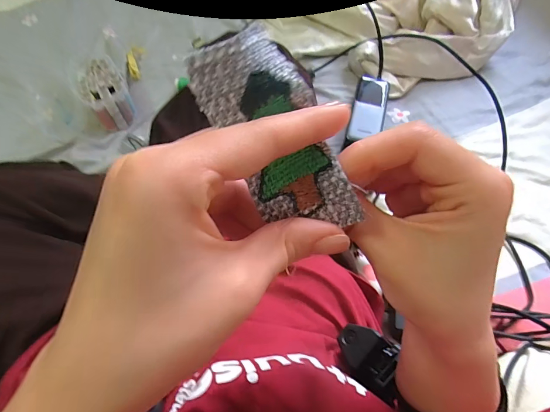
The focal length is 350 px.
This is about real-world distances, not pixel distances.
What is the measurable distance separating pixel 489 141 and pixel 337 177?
1.725 feet

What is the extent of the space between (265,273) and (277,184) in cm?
3.5

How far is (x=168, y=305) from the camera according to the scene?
97 mm

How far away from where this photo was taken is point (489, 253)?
0.477 ft

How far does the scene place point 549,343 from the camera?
0.38 metres

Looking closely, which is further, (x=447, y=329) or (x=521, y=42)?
(x=521, y=42)

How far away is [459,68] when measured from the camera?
1.966 ft

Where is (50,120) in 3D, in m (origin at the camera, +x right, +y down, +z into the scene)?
(-0.386, -0.147, 0.603)

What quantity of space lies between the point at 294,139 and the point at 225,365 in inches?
6.30

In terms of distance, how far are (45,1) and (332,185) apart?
979 mm

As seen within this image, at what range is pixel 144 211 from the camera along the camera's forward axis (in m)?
0.10

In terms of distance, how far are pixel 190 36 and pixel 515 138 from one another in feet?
2.09

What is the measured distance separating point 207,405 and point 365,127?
45.9 centimetres

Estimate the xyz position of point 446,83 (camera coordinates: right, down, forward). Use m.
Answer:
(0.302, -0.217, 0.621)

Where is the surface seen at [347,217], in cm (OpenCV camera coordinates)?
(2.9, 0.5, 14.0)

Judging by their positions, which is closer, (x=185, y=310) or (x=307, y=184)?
(x=185, y=310)

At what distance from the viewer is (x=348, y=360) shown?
263 mm

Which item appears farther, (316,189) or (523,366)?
(523,366)

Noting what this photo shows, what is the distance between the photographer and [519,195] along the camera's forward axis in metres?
0.49

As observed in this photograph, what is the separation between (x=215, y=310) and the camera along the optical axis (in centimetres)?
10.5

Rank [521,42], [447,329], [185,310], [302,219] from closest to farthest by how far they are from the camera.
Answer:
1. [185,310]
2. [302,219]
3. [447,329]
4. [521,42]

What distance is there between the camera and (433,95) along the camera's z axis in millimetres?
615

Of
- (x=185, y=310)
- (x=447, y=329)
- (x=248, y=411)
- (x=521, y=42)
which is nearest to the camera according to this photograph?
(x=185, y=310)
